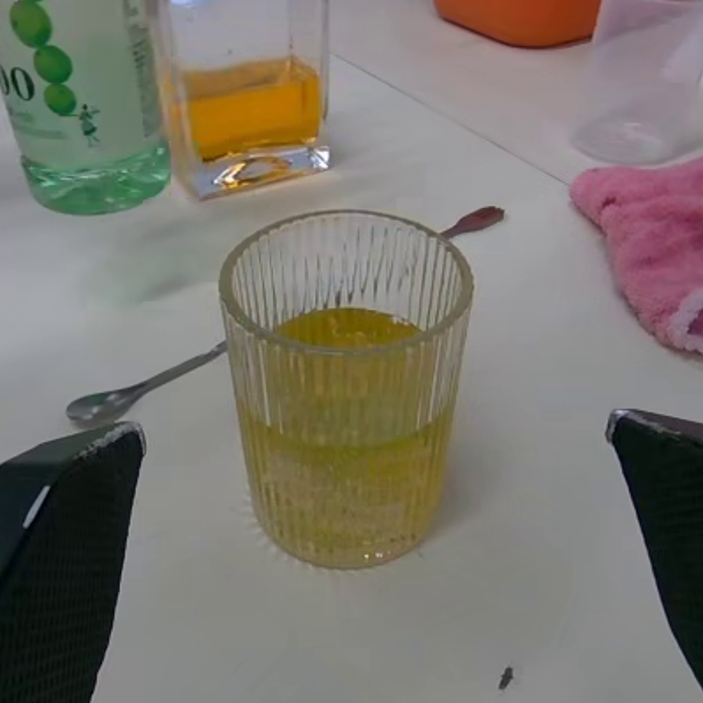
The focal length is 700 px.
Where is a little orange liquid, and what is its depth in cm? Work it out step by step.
Pixel: (251, 104)
Edges: (189, 118), (320, 98)
Size in pixels = sqrt((320 - 189)**2 + (118 - 98)**2) = 133 px
Real size ~ 7.6 cm
Distance from the camera = focal length * real size / size in pixels = 700 * 7.6 / 133 = 40.0 cm
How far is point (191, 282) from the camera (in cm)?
34.3
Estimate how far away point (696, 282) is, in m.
0.306
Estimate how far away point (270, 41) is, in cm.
36.8
